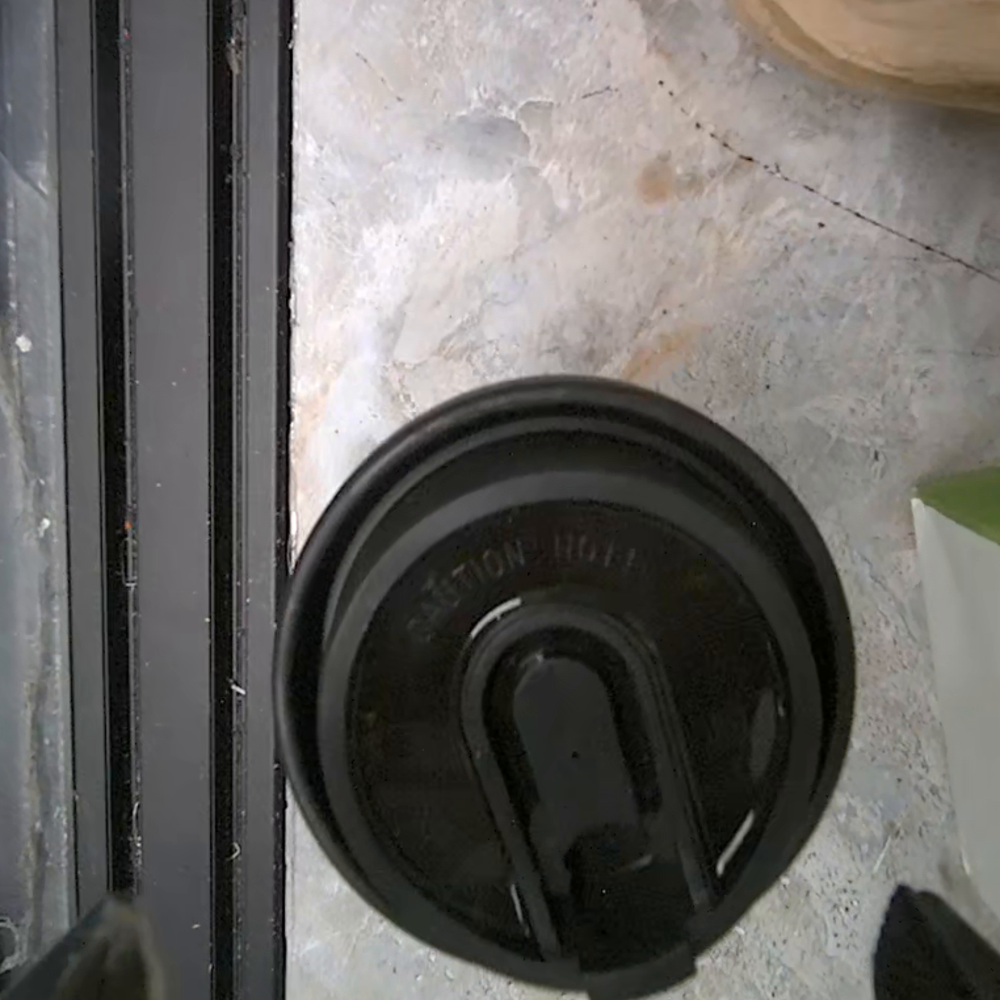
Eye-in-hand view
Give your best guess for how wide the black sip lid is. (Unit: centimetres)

Best guess: 8.0 cm.

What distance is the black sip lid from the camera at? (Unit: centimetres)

Close to 12.1 cm.

